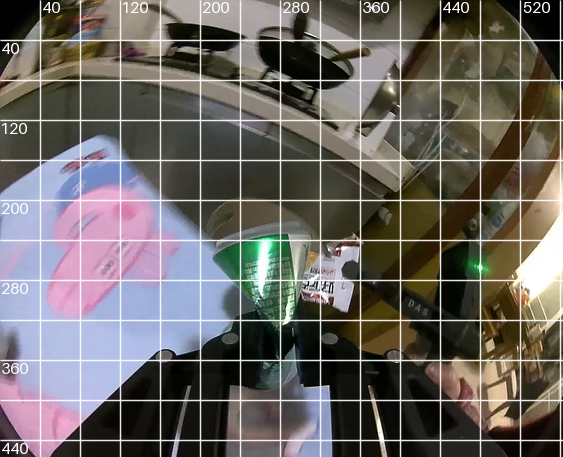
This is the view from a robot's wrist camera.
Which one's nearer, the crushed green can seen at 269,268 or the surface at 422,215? crushed green can seen at 269,268
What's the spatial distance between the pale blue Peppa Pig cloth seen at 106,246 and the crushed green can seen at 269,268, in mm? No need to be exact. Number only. 199
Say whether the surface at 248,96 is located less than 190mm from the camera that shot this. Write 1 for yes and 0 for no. 0
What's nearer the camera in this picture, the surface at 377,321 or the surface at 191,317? surface at 191,317
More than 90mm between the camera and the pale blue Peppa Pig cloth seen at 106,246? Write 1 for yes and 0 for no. 1
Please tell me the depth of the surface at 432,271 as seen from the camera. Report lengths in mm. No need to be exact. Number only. 384
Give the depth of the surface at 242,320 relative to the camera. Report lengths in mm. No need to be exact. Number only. 94
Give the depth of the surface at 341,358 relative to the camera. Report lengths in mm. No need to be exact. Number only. 65
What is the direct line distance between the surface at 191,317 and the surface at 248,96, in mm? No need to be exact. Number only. 448
